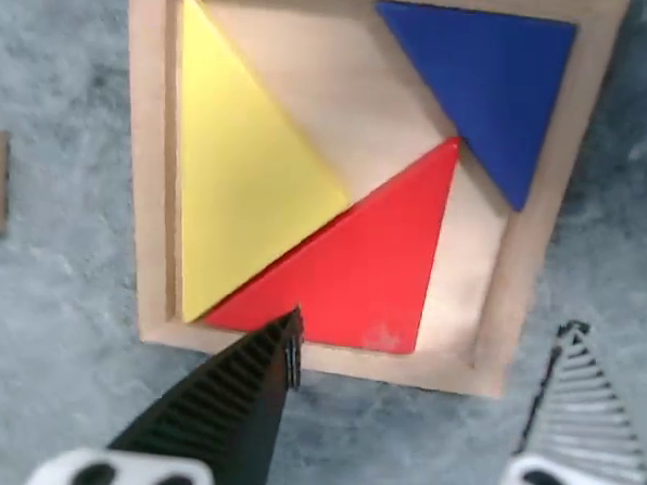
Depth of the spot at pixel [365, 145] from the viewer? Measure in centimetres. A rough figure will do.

14

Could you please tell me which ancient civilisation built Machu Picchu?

Machu Picchu was built by the Inca civilisation in the fifteenth century.

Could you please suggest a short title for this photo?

Gripper Above a Colourful Puzzle

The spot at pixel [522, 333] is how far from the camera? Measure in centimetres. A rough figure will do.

16

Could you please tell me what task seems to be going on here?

Working on a shape puzzle

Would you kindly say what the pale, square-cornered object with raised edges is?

A wooden puzzle tray

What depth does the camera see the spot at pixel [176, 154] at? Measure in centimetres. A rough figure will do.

15

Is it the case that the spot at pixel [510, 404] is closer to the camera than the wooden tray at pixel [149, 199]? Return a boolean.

False

